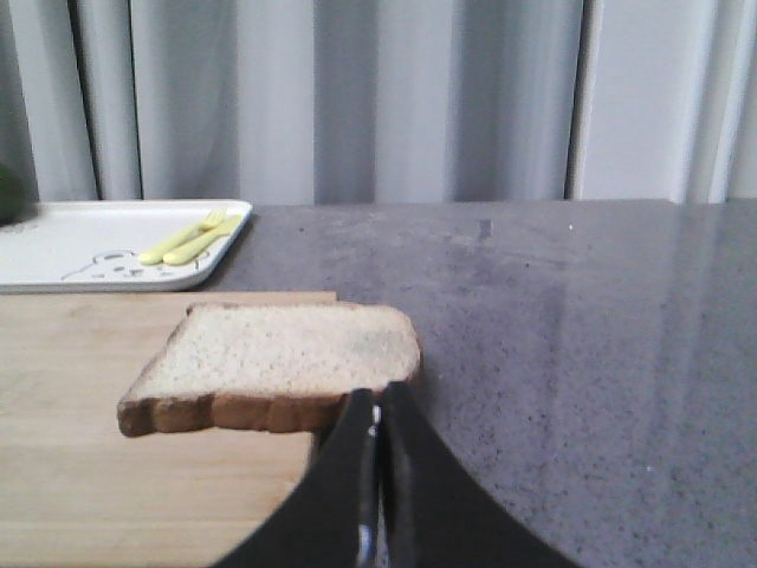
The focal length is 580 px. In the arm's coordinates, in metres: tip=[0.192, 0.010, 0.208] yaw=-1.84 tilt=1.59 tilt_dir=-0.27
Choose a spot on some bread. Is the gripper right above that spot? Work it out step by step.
Bread: pixel (245, 367)
Going straight down, the gripper lands: below the image
Gap right in the image ≈ -0.072 m
Gap up in the image ≈ 0.159 m
Image right, in the arm's axes = (cos(yaw), sin(yaw)) = (cos(-1.84), sin(-1.84)) = (-0.266, -0.964)
Image up, in the arm's axes = (-sin(yaw), cos(yaw)) = (0.964, -0.266)
Move = gap right · image right + gap up · image up = -0.072 · (-0.266, -0.964) + 0.159 · (0.964, -0.266) = (0.172, 0.027) m
New position = tip + move = (0.192, 0.010) + (0.172, 0.027) = (0.364, 0.037) m
Length of the move = √(0.172² + 0.027²) = 0.174 m
Lined up (within 0.02 m)? 0.174 ≥ 0.02, so no
